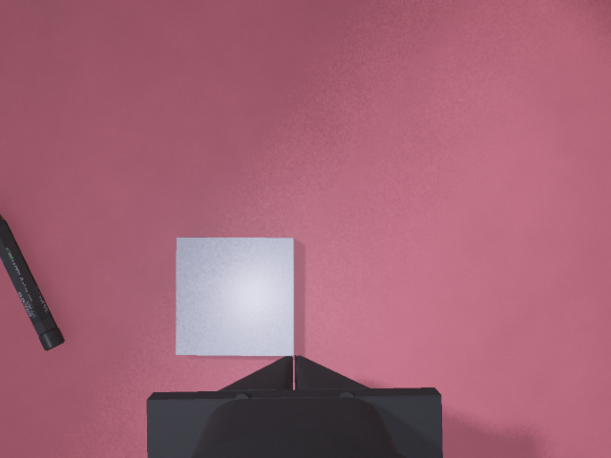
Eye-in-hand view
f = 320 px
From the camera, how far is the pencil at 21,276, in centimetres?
17.9 centimeters.
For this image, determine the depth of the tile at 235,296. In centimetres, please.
18.4 centimeters.
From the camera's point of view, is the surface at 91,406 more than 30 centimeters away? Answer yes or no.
No.
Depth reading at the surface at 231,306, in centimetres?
18.4 centimeters.
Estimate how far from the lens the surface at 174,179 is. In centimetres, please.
19.1 centimeters.
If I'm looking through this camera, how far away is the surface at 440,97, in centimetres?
19.5 centimeters.
